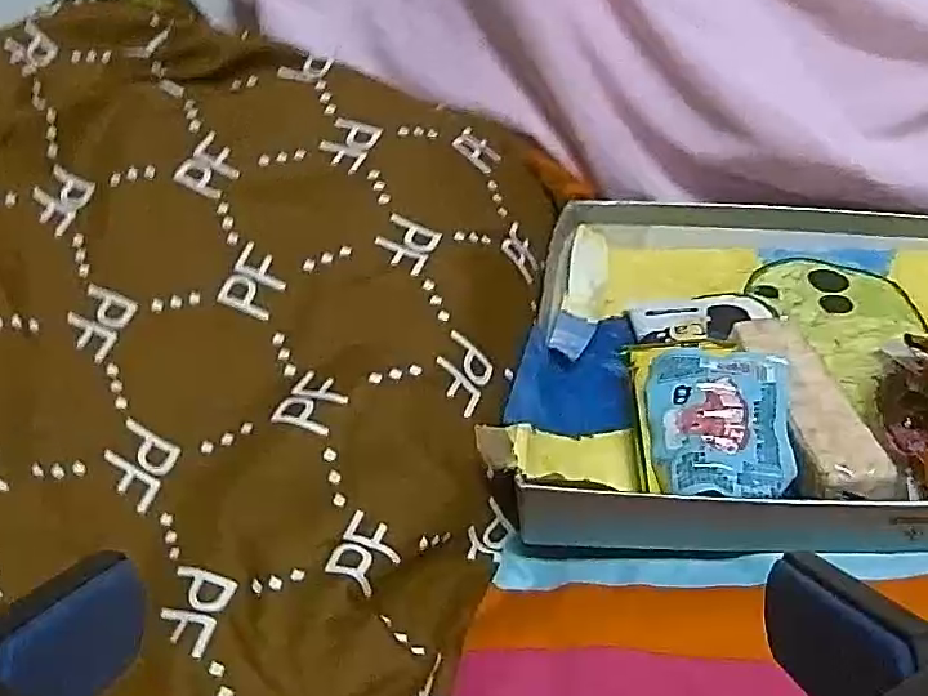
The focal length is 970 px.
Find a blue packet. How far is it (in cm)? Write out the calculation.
Pixel: (712, 414)
Edge pixels: (638, 422), (786, 422)
Size in the image = 786 − 638 = 148 px
True size ≈ 6.6 cm
Depth = focal length × true size ÷ size in the image = 970 × 6.6 ÷ 148 = 43.3 cm
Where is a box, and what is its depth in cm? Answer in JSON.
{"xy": [597, 518], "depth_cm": 38.7}
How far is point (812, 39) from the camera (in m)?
0.587
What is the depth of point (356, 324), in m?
0.419
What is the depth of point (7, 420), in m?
0.353
